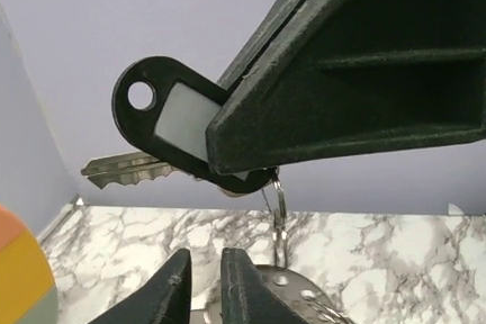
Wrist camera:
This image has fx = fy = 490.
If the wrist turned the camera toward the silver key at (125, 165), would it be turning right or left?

left

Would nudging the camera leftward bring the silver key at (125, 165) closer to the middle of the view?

yes

